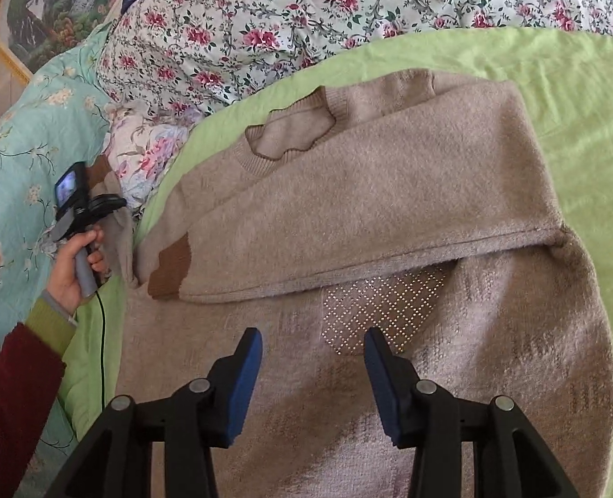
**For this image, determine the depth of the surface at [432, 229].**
15.6 cm.

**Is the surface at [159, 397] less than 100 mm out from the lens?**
nope

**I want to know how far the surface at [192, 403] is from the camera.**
6.6 cm or so.

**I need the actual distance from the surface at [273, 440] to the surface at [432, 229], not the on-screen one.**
I get 16.4 cm.

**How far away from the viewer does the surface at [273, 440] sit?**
13.9 cm, roughly.

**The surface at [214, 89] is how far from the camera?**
About 43.8 cm from the camera.

